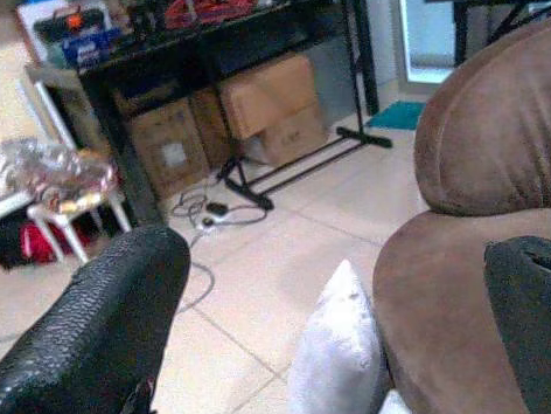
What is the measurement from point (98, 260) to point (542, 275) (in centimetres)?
7.6

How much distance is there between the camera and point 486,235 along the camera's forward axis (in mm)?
821

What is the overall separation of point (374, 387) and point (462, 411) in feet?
0.527

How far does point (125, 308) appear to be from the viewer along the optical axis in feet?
0.238

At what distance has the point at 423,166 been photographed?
916mm

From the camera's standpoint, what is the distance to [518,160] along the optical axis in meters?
0.858

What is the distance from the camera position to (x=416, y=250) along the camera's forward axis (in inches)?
33.02

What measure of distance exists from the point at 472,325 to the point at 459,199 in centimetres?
31.9

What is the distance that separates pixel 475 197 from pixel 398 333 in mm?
337

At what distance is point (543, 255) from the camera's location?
84mm

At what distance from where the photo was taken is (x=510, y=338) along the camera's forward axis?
9.4cm

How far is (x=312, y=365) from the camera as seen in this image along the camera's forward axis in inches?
30.49

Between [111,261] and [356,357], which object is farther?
[356,357]

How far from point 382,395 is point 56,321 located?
74.3 cm

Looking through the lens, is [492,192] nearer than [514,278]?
No

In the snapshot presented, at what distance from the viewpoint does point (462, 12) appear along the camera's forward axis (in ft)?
3.845

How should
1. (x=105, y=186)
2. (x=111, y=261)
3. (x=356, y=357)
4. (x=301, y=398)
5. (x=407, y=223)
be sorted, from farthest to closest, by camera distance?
(x=105, y=186) → (x=407, y=223) → (x=301, y=398) → (x=356, y=357) → (x=111, y=261)

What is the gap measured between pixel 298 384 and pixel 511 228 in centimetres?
47.4

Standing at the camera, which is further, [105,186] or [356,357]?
[105,186]

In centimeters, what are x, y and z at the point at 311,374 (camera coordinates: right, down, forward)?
(6.0, 27.8, 77.8)

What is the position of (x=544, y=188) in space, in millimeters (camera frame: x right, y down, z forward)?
(510, -34, 870)

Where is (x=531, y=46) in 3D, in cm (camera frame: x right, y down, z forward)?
(46.4, -29.1, 83.7)

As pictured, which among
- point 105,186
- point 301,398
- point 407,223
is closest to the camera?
point 301,398
